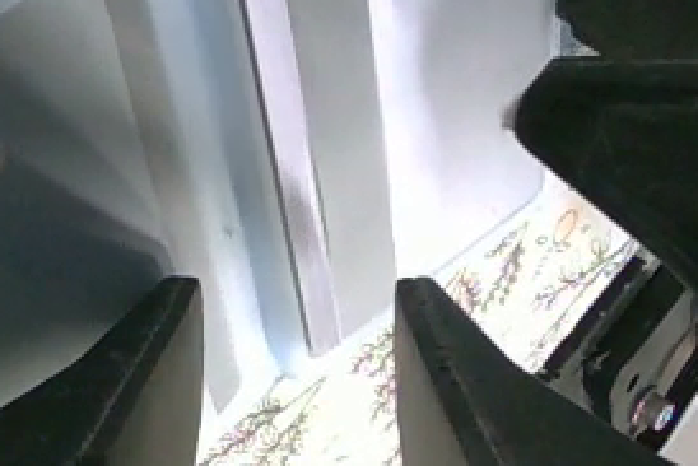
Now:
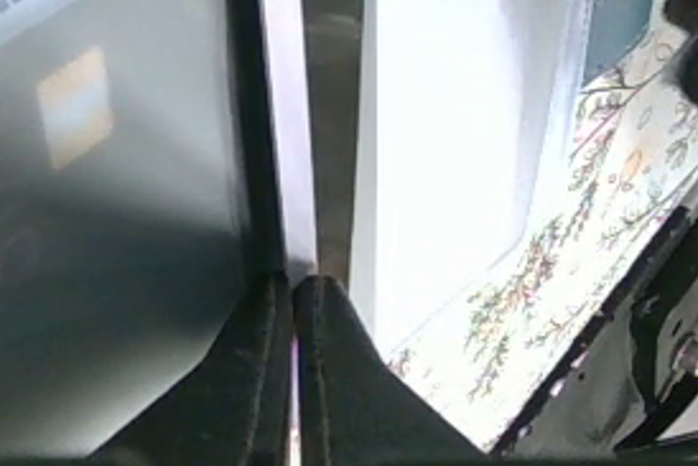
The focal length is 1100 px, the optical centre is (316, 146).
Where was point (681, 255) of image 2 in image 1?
[635, 312]
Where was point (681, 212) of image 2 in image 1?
[636, 265]
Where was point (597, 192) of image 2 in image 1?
[523, 255]
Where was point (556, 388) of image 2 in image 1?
hidden
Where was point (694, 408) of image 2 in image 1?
[673, 453]
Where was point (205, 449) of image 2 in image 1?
on the gripper
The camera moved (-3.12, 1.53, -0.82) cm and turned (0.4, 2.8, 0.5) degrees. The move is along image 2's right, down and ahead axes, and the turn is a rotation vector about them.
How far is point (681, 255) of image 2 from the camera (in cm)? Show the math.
Match in image 1: (635, 312)
Lens distortion: small
Corrected for the turn = (635, 312) rotated by (-0.4, -2.8, -0.5) degrees = (579, 315)
Disparity in x = 579 - 681 = -102 px
Pixels from centre = 579 - 316 = 263 px
Depth = (focal length · move right - pixels from centre · move ahead) / disparity = (1100 · (-3.12) - 263 · (-0.82)) / (-102) = (-3432 - (-215.66)) / (-102) = -3216.34 / (-102) = 31.5 cm
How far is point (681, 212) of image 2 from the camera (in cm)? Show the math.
Match in image 1: (636, 265)
Lens distortion: small
Corrected for the turn = (636, 265) rotated by (-0.4, -2.8, -0.5) degrees = (580, 269)
Disparity in x = 580 - 681 = -101 px
Pixels from centre = 580 - 316 = 264 px
Depth = (focal length · move right - pixels from centre · move ahead) / disparity = (1100 · (-3.12) - 264 · (-0.82)) / (-101) = (-3432 - (-216.48)) / (-101) = -3215.52 / (-101) = 31.8 cm
